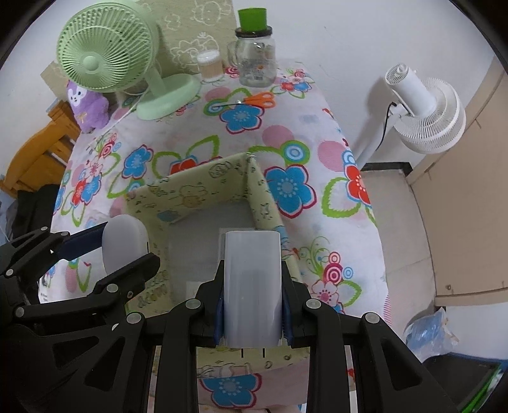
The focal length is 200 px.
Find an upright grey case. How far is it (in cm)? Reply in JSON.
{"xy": [252, 286], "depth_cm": 8.3}
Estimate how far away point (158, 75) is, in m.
0.319
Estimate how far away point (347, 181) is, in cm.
27.4
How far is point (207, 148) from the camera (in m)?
0.314
